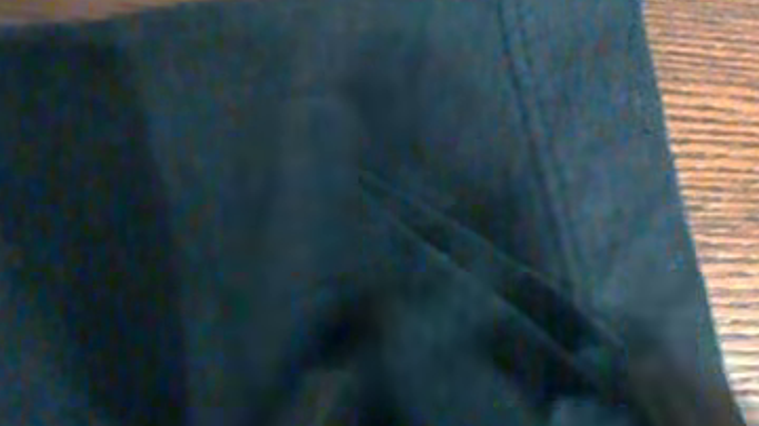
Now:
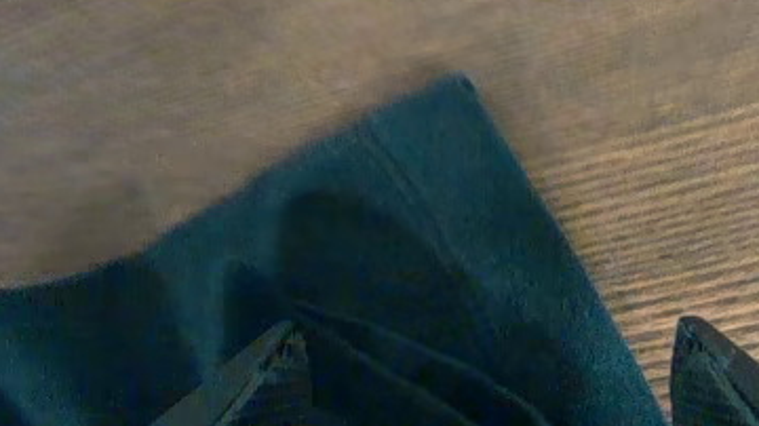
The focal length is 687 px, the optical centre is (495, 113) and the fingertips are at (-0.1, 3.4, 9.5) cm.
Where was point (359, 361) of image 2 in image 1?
[433, 257]
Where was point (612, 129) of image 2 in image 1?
[736, 76]
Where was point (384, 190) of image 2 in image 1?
[490, 59]
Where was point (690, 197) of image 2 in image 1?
out of view
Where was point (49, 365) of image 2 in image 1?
out of view
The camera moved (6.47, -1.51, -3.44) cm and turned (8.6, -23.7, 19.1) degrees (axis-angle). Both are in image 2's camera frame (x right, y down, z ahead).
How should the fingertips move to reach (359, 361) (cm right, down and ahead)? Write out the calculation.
Same point in image 1: (433, 257)
Lens distortion: small
Corrected for the turn = (433, 257) rotated by (-8.6, 23.7, -19.1) degrees = (802, 345)
Parallax in x = 802 − 359 = 443 px
Pixels from centre = 802 − 495 = 307 px
Depth = (focal length × move right − pixels from centre × move ahead) / parallax = (687 × 6.47 − 307 × (-3.44)) / 443 = (4444.89 − (-1056.08)) / 443 = 5500.97 / 443 = 12.4 cm
Right of the camera = (x − centre x) × depth / focal length = (359 − 495) × 12.4 / 687 = -2.5 cm
Down from the camera = (y − centre y) × depth / focal length = (361 − 113) × 12.4 / 687 = 4.5 cm
Offset = (right, down, depth) − fingertips = (-2.5, 4.5, 12.4) − (-0.1, 3.4, 9.5) = (-2.4, 1.1, 2.9) cm
Between the fingers? no
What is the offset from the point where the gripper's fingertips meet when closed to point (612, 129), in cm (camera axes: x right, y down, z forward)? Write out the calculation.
Same point in image 1: (736, 76)
Lens distortion: small
Corrected for the turn = (736, 76) rotated by (-8.6, 23.7, -19.1) degrees = (1109, 29)
Parallax in x = 1109 − 612 = 497 px
Pixels from centre = 1109 − 495 = 614 px
Depth = (focal length × move right − pixels from centre × move ahead) / parallax = (687 × 6.47 − 614 × (-3.44)) / 497 = (4444.89 − (-2112.16)) / 497 = 6557.05 / 497 = 13.2 cm
Right of the camera = (x − centre x) × depth / focal length = (612 − 495) × 13.2 / 687 = 2.2 cm
Down from the camera = (y − centre y) × depth / focal length = (129 − 113) × 13.2 / 687 = 0.3 cm
Offset = (right, down, depth) − fingertips = (2.2, 0.3, 13.2) − (-0.1, 3.4, 9.5) = (2.3, -3.1, 3.7) cm
Between the fingers? no
